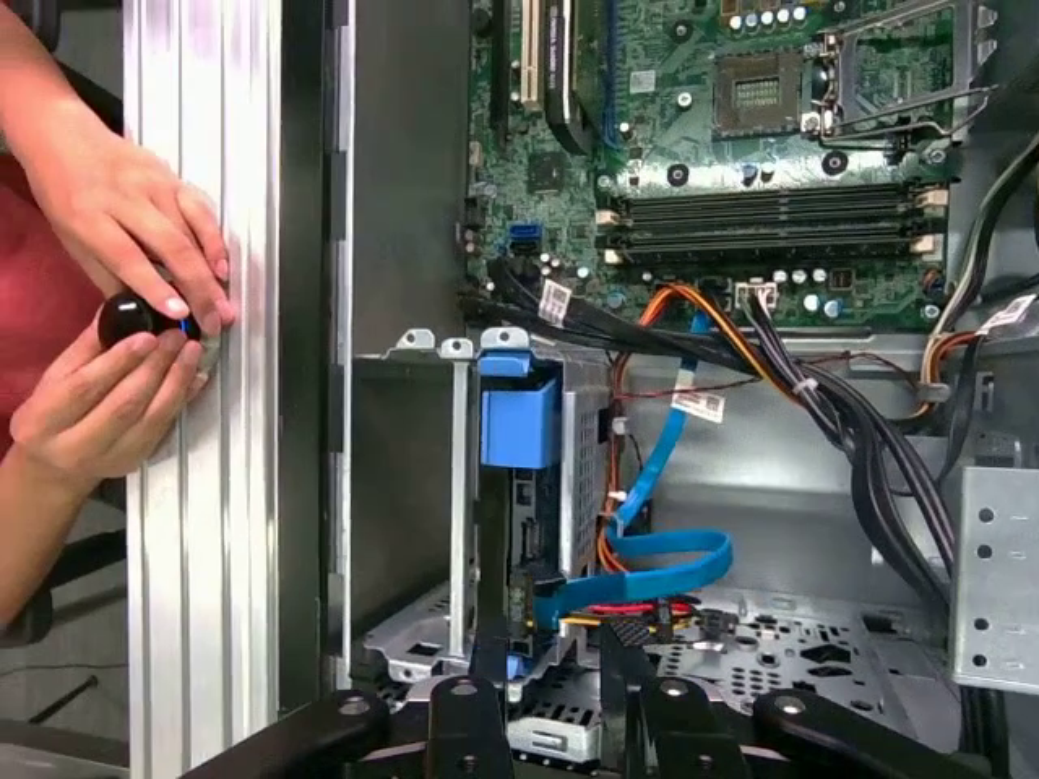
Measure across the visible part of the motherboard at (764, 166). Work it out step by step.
True span ≈ 24.8 cm
Opposite edges: (469, 166), (957, 166)
Span in pixels = 957 - 469 = 488 px
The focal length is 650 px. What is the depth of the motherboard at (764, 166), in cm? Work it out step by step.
Depth = focal length * true span / span in pixels = 650 * 24.8 / 488 = 33.0 cm
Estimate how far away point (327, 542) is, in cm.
23.5
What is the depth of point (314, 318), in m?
0.229
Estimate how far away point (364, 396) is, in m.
0.267
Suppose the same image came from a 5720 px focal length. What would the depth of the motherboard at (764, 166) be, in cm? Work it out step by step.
Depth = focal length * true span / span in pixels = 5720 * 24.8 / 488 = 290.7 cm
